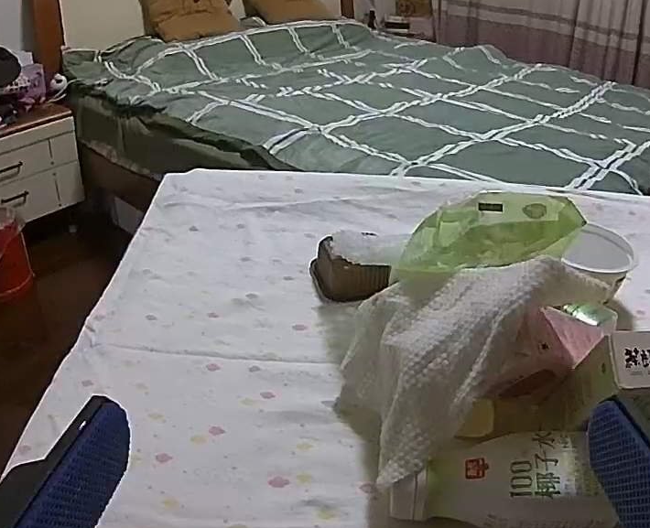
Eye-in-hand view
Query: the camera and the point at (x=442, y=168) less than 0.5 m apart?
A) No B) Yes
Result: A
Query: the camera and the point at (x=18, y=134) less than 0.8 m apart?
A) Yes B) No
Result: B
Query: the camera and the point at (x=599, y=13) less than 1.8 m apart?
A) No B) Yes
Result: A
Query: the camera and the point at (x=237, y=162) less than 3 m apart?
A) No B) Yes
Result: B
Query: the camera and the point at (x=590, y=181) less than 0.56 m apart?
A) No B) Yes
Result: A
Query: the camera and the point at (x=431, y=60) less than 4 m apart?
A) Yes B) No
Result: A
